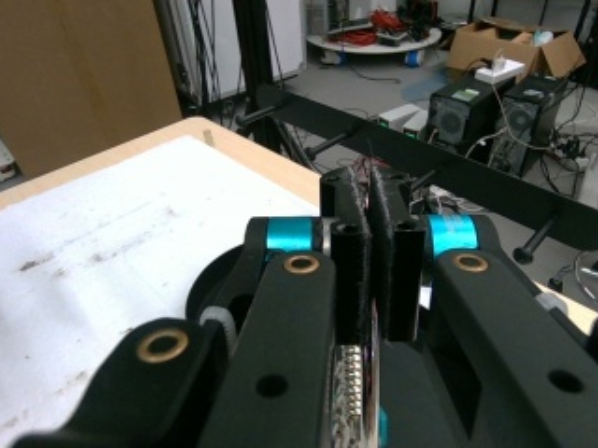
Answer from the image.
1. How far away does pixel (509, 152) sit from the point where this was shot? Report lengths in metres. Roughly is fine. Leave out the unit.
1.5
2. How far away does pixel (481, 126) sit from the point where this was shot? Report lengths in metres. Roughly is fine. Leave out the unit.
1.5
3. How far away does pixel (116, 232) sit from the point where this was shot? Report lengths in metres. Roughly is fine. Leave out the unit.
0.5
